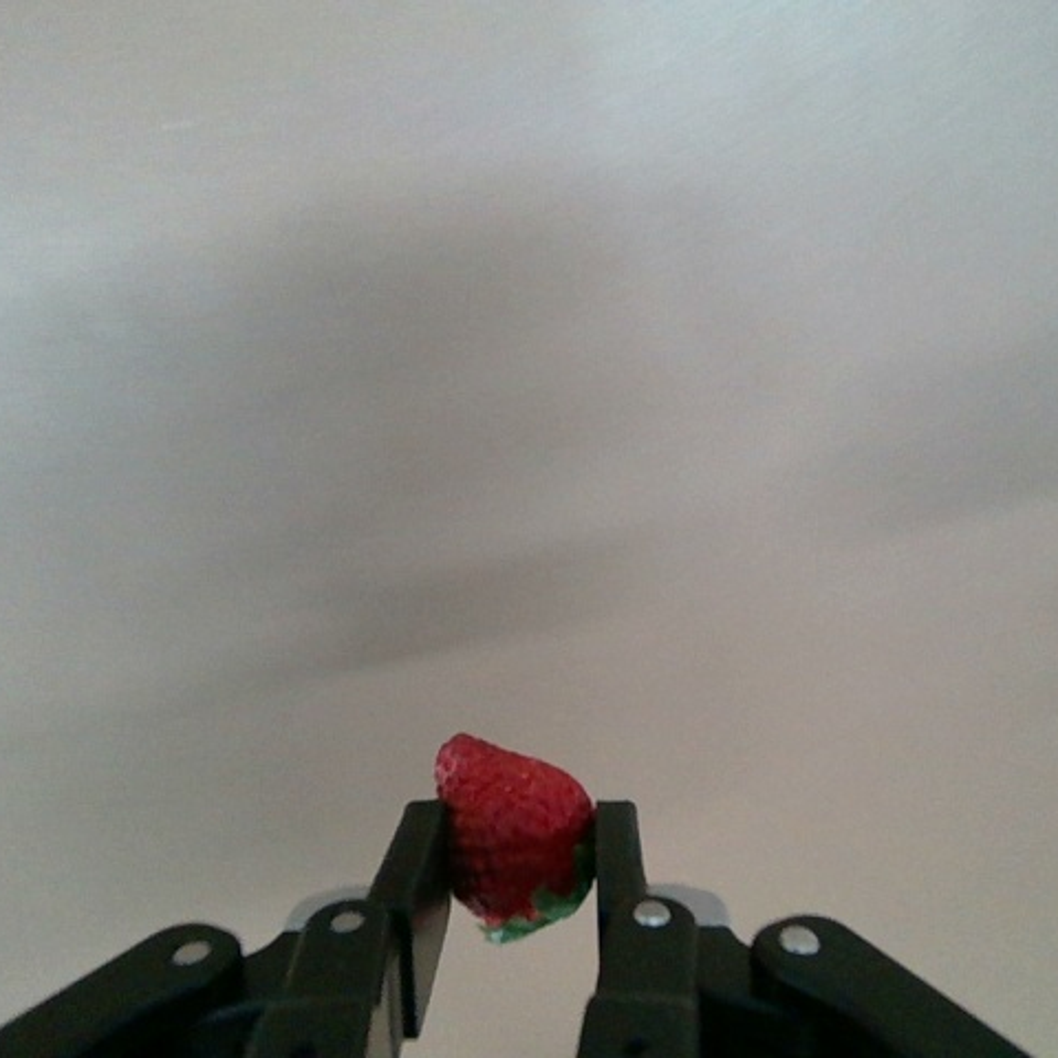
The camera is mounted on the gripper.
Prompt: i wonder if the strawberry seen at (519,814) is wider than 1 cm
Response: yes

